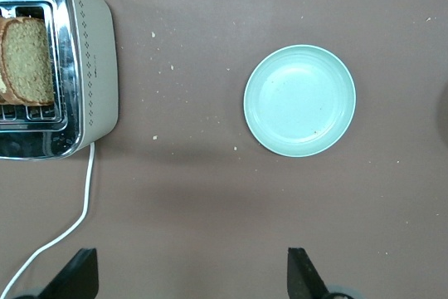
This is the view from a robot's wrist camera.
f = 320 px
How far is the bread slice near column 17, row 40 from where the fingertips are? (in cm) 34.3 cm
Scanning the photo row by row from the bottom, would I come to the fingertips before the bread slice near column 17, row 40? yes
